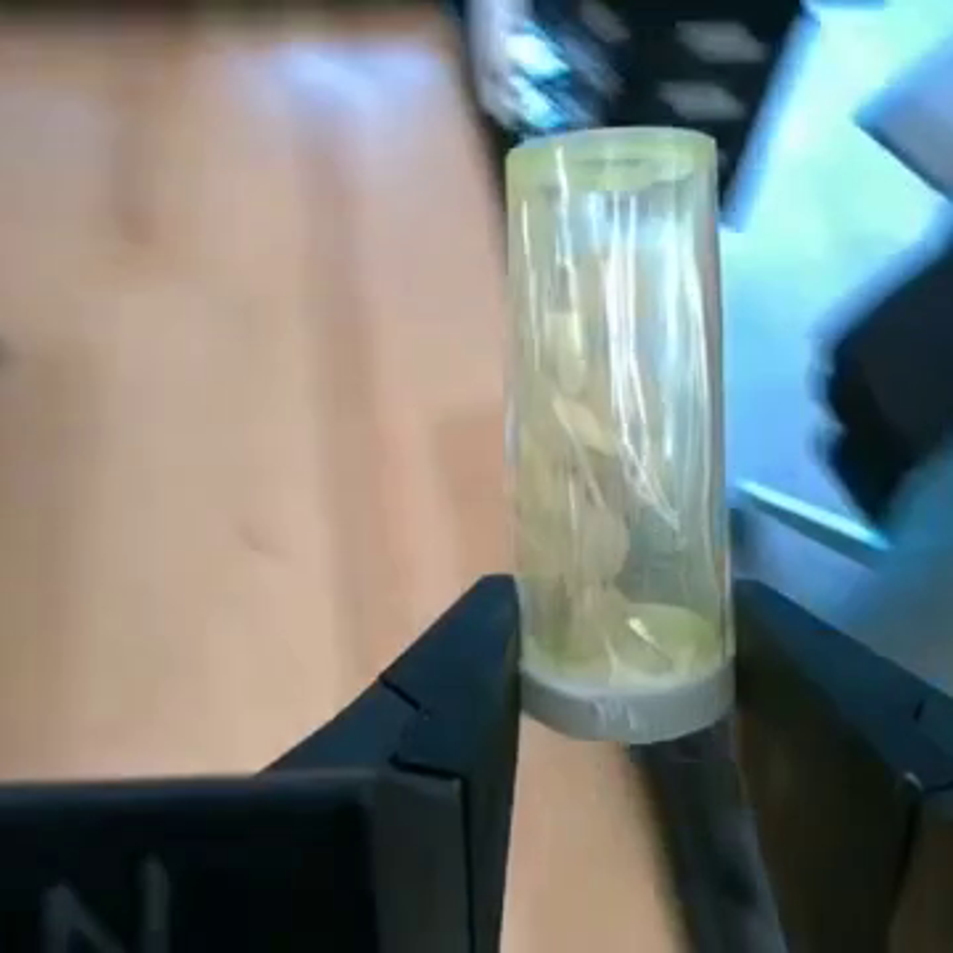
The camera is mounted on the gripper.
Prompt: the pale yellow bottle broader than 10 millimetres
Return a boolean.
Response: true

Prompt: Before I go further, how long is the pale yellow bottle? A rough figure will do. Answer in a sentence.
Response: It's about 65 millimetres long.

Prompt: How far off is the pale yellow bottle from whoever took this picture? A rough figure will do. Tell me briefly.
Response: 88 millimetres, roughly.

